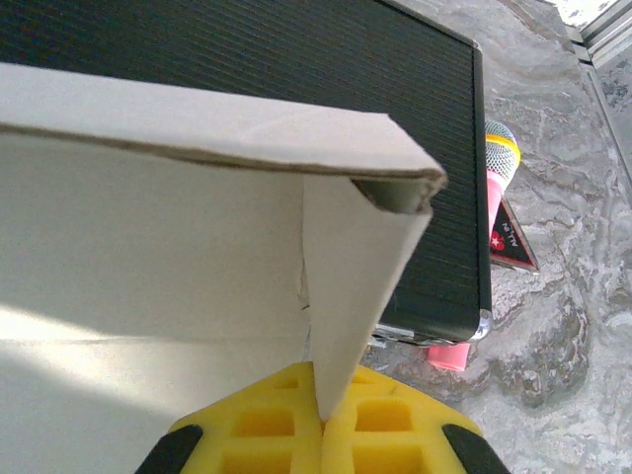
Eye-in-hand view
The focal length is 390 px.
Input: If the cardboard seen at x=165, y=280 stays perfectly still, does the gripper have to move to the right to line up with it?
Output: No
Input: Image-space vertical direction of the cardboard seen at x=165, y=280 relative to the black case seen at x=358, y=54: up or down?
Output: down
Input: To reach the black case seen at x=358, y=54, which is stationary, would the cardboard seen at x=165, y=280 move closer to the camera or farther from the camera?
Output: farther
